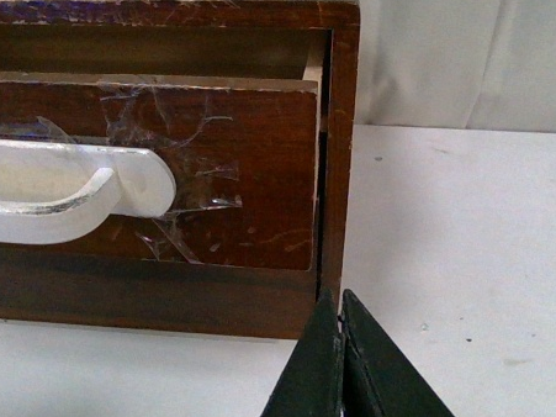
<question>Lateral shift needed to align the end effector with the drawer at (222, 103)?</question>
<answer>2.9cm to the left.</answer>
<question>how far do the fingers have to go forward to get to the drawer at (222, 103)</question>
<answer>Approx. 8.6cm.</answer>
